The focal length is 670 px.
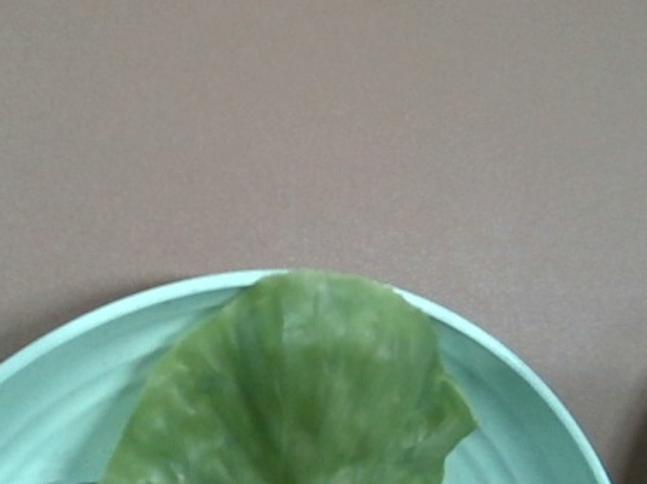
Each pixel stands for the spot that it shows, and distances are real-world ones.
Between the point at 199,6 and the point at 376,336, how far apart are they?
0.318 ft

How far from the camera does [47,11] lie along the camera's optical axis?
6.28 inches

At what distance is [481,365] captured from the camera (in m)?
0.164

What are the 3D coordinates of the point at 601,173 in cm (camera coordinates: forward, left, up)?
(21.8, -8.6, 2.1)

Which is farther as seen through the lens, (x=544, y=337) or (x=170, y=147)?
(x=544, y=337)

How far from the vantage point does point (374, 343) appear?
5.60 inches

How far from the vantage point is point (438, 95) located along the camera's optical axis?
0.199 meters

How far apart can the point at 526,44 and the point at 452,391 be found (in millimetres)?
117

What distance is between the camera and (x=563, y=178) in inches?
8.35

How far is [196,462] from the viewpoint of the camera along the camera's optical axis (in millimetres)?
136

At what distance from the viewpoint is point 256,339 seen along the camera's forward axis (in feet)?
0.453

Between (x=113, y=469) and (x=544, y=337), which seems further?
(x=544, y=337)

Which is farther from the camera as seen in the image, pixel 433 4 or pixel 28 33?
pixel 433 4

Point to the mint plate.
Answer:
(528, 452)

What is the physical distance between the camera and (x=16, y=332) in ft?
0.484

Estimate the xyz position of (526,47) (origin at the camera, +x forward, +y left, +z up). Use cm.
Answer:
(21.3, -6.1, 5.9)

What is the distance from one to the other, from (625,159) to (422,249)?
0.081 m

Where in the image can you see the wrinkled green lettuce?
(269,415)

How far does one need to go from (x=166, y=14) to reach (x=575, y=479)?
0.514ft
